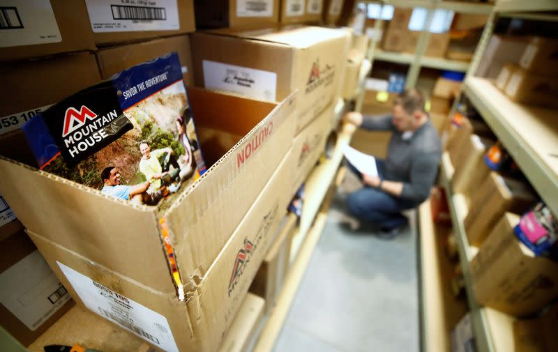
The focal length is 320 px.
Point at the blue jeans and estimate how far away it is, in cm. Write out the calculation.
Position in the image: (377, 203)
Edges: (347, 164), (402, 224)
Size in the image = √((402 − 347)² + (224 − 164)²) = 81 px
Physical size ≈ 44.8 cm
Depth = focal length × physical size ÷ size in the image = 320 × 44.8 ÷ 81 = 177.0 cm
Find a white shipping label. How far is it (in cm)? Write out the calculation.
Position in the image: (240, 80)
Edges: (204, 72), (276, 88)
Size in the image = √((276 − 204)² + (88 − 72)²) = 74 px
Physical size ≈ 17.7 cm
Depth = focal length × physical size ÷ size in the image = 320 × 17.7 ÷ 74 = 76.5 cm
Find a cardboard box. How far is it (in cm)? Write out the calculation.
Position in the image: (275, 64)
Edges: (193, 57), (344, 71)
Size in the image = √((344 − 193)² + (71 − 57)²) = 152 px
Physical size ≈ 35.6 cm
Depth = focal length × physical size ÷ size in the image = 320 × 35.6 ÷ 152 = 74.9 cm
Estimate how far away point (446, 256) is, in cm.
158.3
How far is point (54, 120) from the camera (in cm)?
41.8
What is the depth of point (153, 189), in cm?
53.8
